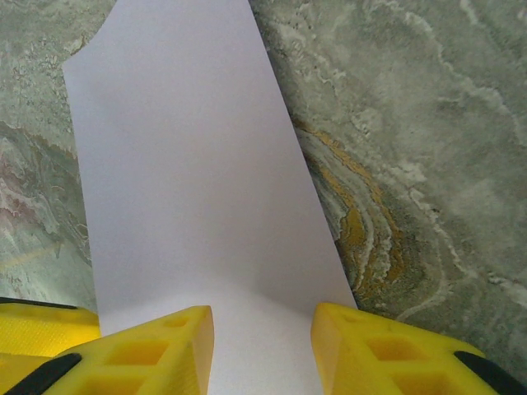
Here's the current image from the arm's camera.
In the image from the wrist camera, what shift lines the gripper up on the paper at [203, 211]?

Left 2 cm, up 2 cm

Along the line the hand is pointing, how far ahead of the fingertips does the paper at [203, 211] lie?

3 cm

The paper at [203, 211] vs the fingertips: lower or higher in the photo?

Higher

